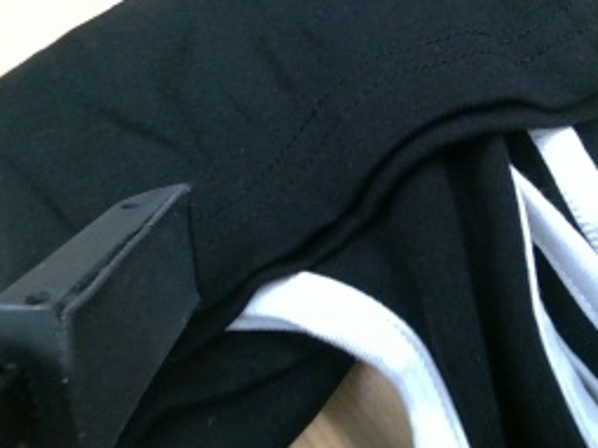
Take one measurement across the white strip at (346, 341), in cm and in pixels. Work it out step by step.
True size ≈ 3.9 cm
Endpoints: (261, 288), (456, 410)
Size in the image = √((456 - 261)² + (410 - 288)²) = 230 px
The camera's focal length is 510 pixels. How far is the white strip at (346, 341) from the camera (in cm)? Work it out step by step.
Depth = focal length × true size / size in the image = 510 × 3.9 / 230 = 8.6 cm
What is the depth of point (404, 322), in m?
0.083
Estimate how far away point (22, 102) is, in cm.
11.3
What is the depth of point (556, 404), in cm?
8.0
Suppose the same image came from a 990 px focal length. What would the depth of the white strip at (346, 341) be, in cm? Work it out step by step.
Depth = focal length × true size / size in the image = 990 × 3.9 / 230 = 16.8 cm
